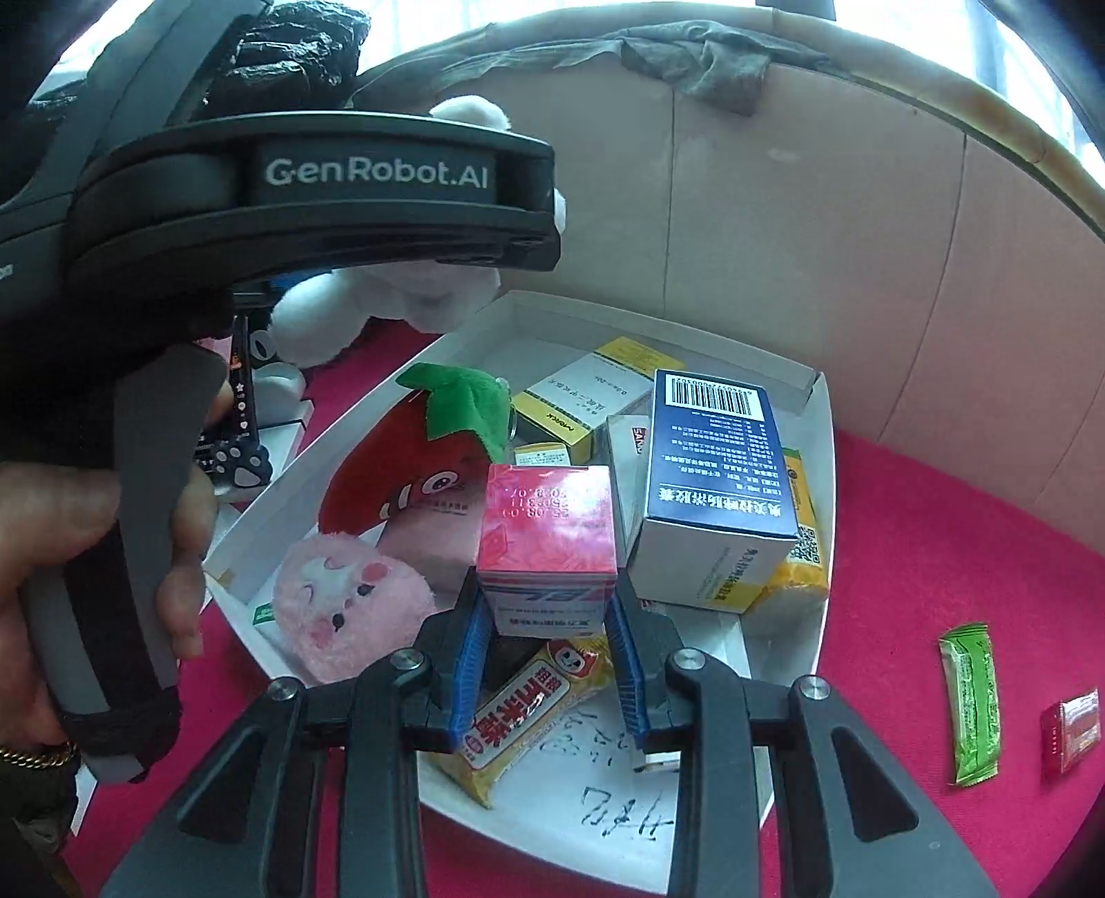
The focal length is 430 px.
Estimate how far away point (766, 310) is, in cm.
25.4
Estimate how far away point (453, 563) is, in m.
0.171
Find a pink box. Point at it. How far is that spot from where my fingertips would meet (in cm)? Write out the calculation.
Where the fingertips would meet: pixel (550, 586), depth ≈ 12.9 cm
Pink box: pixel (546, 562), depth ≈ 9.7 cm
Forward = object depth - fingertip depth = 9.7 - 12.9 = -3.2 cm
Right of the fingertips ≈ -0.1 cm
Down from the fingertips ≈ -1.5 cm
Total distance = √(forward² + right² + down²) = √((-3.2)² + (-0.1)² + (-1.5)²) = 3.5 cm
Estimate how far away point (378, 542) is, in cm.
17.8
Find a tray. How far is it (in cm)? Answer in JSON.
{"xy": [573, 805], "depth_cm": 12.3}
